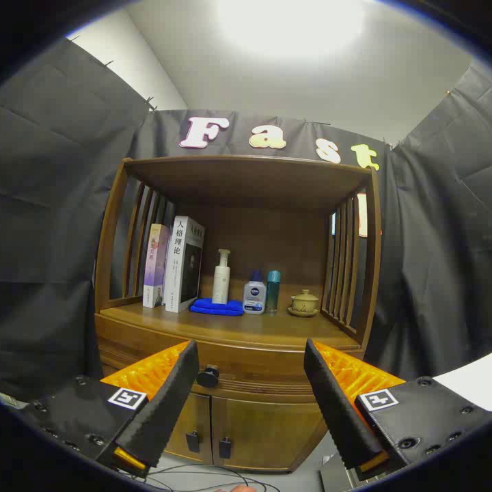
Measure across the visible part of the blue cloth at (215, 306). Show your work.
Physical span: about 13.2 cm
Edges: (192, 304), (242, 309)
Span in the image = sqrt((242 - 192)^2 + (309 - 304)^2) = 50 px
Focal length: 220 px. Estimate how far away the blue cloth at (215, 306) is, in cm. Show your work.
Depth = focal length * physical span / span in the image = 220 * 13.2 / 50 = 58.1 cm
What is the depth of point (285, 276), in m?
0.728
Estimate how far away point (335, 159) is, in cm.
132.9
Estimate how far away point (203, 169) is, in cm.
47.4
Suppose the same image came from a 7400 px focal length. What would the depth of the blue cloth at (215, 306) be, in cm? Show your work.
Depth = focal length * physical span / span in the image = 7400 * 13.2 / 50 = 1953.6 cm
